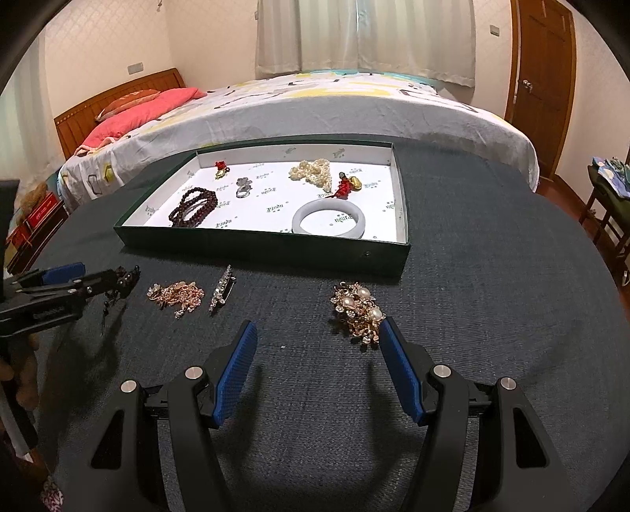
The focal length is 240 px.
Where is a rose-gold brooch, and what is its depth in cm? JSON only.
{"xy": [357, 310], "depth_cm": 14.8}
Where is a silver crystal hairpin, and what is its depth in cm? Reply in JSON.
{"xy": [221, 292], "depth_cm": 17.5}
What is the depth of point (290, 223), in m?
0.235
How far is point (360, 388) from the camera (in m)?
0.129
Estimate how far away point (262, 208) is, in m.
0.257
